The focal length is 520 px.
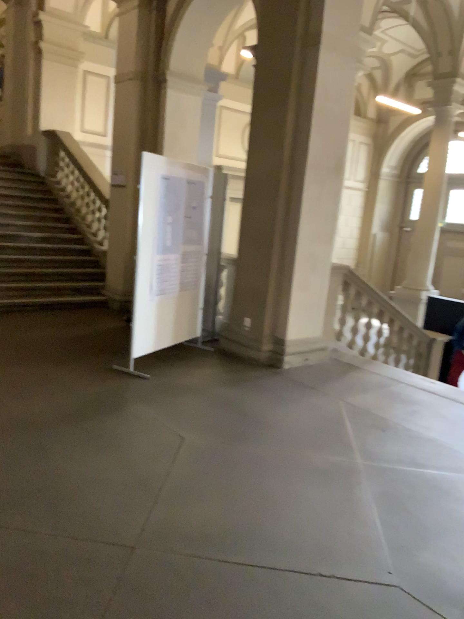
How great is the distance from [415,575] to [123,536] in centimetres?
132

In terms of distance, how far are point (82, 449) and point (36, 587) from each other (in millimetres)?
1151

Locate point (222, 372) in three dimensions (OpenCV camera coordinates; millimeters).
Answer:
(-103, 623, 4992)

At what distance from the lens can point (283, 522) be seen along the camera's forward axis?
260cm

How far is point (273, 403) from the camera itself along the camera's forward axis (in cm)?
424

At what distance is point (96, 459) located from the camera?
3039 millimetres

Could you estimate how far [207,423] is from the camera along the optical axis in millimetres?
3740

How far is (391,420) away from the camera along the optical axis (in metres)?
4.08

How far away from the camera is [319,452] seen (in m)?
3.42

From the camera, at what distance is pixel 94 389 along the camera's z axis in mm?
4184

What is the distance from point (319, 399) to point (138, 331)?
173 cm

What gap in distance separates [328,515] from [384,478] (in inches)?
23.8

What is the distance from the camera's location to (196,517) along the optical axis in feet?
8.41

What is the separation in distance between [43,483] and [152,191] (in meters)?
2.66

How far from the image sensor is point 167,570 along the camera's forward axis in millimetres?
2166

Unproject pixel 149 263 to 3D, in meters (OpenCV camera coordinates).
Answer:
(-0.74, -0.39, 4.61)

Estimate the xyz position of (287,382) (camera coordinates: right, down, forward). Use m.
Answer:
(0.51, 0.69, 4.84)

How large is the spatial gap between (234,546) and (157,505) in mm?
486
